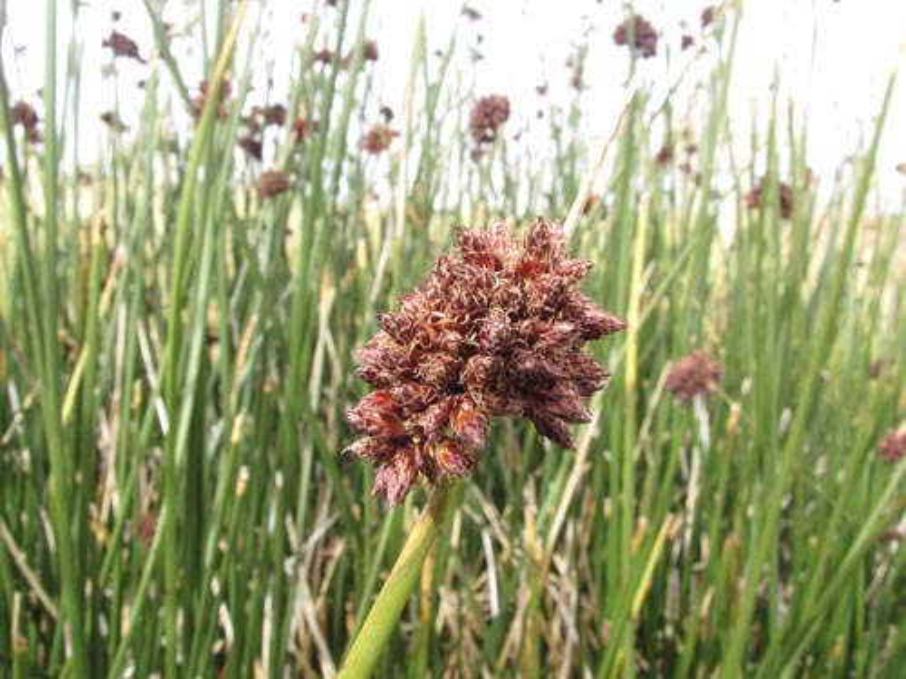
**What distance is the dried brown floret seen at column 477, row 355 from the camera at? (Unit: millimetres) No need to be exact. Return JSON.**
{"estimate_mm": 149}

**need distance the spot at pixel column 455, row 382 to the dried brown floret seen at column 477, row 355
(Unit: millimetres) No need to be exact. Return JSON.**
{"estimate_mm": 4}

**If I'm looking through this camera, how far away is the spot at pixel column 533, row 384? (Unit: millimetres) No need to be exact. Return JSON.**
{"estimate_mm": 153}

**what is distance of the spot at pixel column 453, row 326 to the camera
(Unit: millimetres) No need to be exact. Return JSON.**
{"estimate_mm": 152}

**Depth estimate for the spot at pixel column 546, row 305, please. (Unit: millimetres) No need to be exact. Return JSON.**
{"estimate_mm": 155}

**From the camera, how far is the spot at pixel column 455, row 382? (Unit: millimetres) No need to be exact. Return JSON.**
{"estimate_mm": 151}

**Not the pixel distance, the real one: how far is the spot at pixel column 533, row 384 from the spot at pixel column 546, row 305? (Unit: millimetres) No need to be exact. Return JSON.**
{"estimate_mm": 9}

